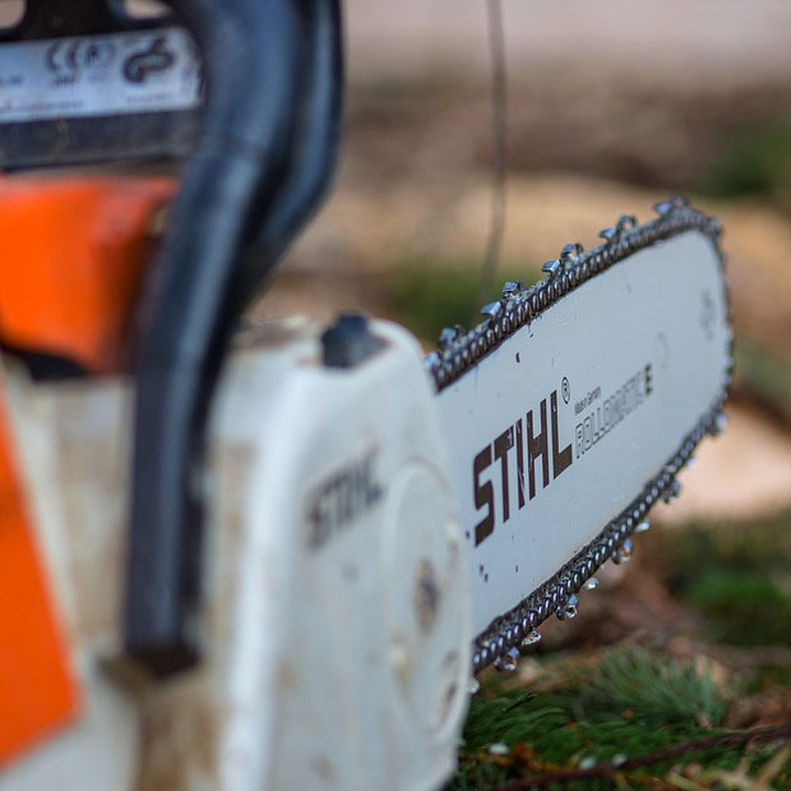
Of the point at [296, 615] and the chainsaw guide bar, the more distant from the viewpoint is the chainsaw guide bar.
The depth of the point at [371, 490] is 16.9 inches.
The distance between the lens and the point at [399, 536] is 17.2 inches.
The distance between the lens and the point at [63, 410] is 16.1 inches.
